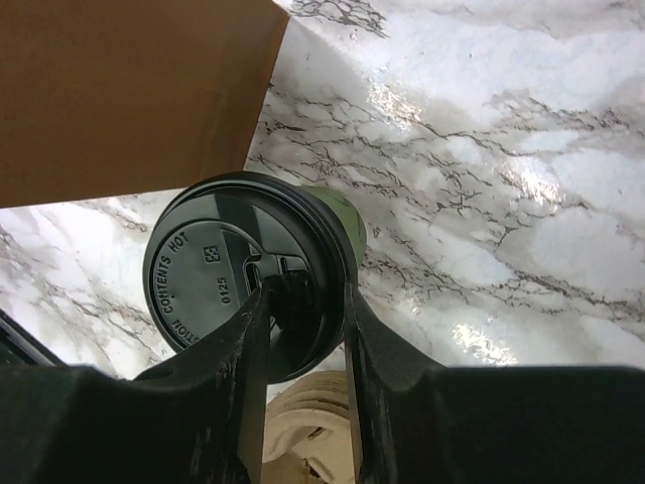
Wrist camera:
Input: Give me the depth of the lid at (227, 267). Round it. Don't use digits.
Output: fifteen centimetres
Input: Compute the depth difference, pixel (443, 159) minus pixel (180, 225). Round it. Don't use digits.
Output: eight centimetres
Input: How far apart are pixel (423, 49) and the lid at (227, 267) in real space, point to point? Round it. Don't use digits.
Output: seventeen centimetres
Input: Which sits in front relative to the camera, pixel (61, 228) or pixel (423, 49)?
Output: pixel (423, 49)
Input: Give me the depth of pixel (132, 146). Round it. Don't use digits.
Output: seventeen centimetres
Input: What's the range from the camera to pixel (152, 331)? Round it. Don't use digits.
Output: thirty-three centimetres
